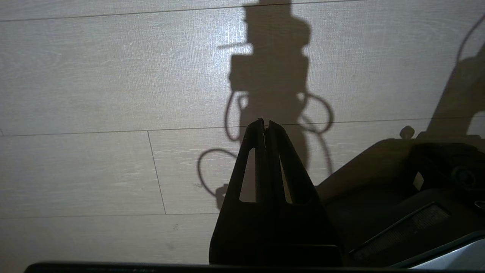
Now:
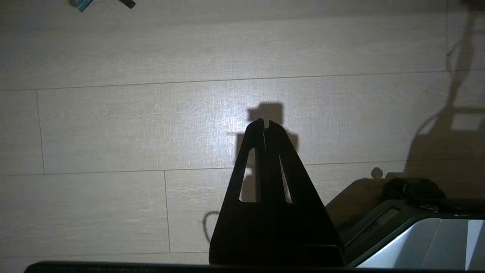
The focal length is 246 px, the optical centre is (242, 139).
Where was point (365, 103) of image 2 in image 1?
[411, 42]
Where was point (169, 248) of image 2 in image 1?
[164, 210]
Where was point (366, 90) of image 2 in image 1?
[416, 22]
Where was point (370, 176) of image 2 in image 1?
[397, 136]
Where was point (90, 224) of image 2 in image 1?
[74, 188]
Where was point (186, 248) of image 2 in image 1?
[183, 210]
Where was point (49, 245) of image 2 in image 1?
[36, 207]
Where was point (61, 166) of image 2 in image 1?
[22, 126]
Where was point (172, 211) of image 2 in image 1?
[163, 175]
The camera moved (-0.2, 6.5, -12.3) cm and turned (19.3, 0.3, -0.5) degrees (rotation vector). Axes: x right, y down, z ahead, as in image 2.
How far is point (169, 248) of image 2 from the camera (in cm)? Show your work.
Same point in image 1: (164, 210)
Lens distortion: small
Without the rotation = (164, 210) rotated by (-19.3, -0.3, 0.5) degrees = (147, 313)
Parallax in y = 313 - 248 = 65 px
Pixels from centre = 313 - 139 = 174 px
Depth = (focal length · move down - pixels from centre · move ahead) / parallax = (246 · 6.5 - 174 · (-12.3)) / 65 = (1599 - (-2140.2)) / 65 = 3739.2 / 65 = 57.5 cm
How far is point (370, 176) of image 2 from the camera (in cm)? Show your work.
Same point in image 1: (397, 136)
Lens distortion: small
Without the rotation = (397, 136) rotated by (-19.3, -0.3, 0.5) degrees = (403, 223)
Parallax in y = 223 - 176 = 47 px
Pixels from centre = 223 - 139 = 84 px
Depth = (focal length · move down - pixels from centre · move ahead) / parallax = (246 · 6.5 - 84 · (-12.3)) / 47 = (1599 - (-1033.2)) / 47 = 2632.2 / 47 = 56.0 cm
